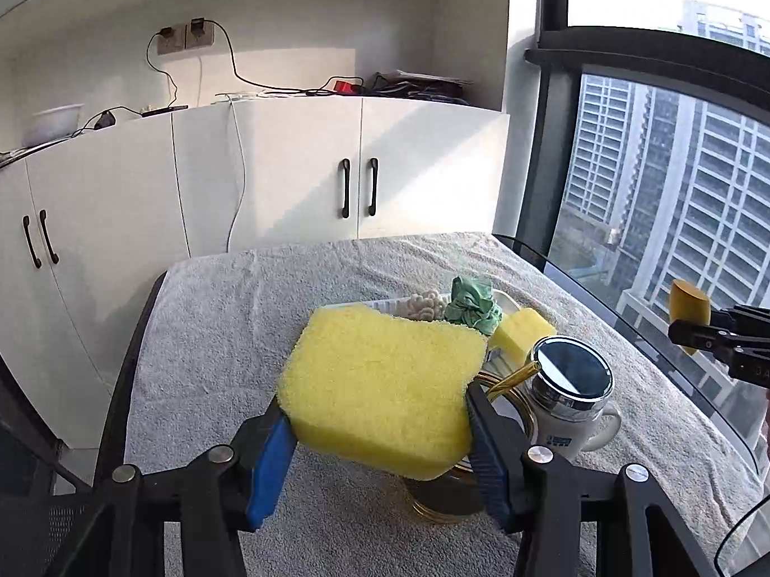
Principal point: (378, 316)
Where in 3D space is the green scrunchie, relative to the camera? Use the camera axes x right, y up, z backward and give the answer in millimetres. (103, -8, -367)
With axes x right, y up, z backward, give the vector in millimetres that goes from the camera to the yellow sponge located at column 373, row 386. (-1, -27, -102)
